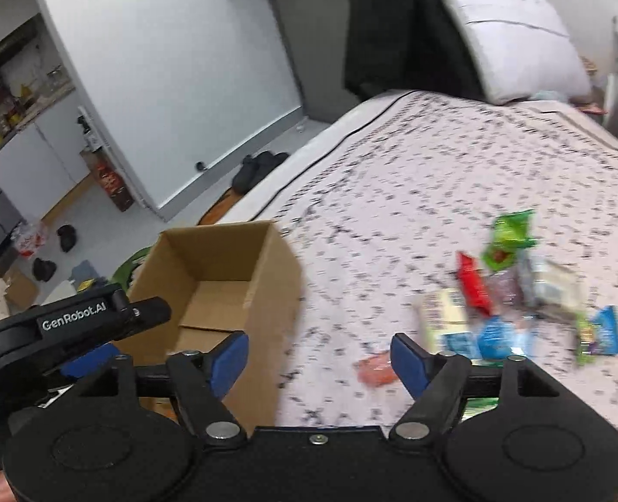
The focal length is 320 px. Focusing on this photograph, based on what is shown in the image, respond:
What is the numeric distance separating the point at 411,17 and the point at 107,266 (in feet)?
4.816

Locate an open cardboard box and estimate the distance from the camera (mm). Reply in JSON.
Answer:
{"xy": [232, 251], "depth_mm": 350}

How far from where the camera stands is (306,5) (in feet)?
3.655

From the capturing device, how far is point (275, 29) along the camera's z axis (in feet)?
4.277

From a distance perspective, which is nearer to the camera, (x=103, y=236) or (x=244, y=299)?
(x=244, y=299)

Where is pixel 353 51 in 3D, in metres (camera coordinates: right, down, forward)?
(0.089, -0.411, 0.568)

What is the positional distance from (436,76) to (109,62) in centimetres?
112.4

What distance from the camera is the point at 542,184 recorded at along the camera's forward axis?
1.147 feet

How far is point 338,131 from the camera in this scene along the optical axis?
21.53 inches

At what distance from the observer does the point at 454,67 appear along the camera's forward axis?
1.602 ft

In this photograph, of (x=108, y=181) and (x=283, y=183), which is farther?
(x=108, y=181)

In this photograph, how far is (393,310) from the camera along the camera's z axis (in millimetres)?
312

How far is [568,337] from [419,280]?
169mm

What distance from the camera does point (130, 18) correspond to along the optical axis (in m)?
0.848

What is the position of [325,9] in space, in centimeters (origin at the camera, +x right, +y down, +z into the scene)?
(6.1, -101.1, 106.9)

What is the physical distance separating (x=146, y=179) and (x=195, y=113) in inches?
13.97

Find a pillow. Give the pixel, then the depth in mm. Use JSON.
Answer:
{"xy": [513, 44], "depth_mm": 428}

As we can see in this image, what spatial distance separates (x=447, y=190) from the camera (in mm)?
389

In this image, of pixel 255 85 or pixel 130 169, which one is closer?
pixel 130 169
